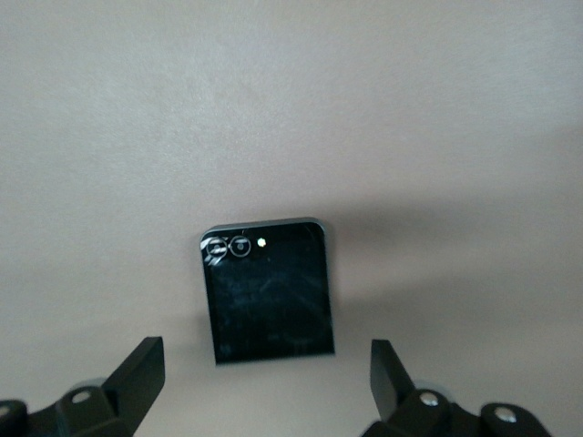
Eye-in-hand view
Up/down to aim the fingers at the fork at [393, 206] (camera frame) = not in this picture
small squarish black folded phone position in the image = [270, 291]
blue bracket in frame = no
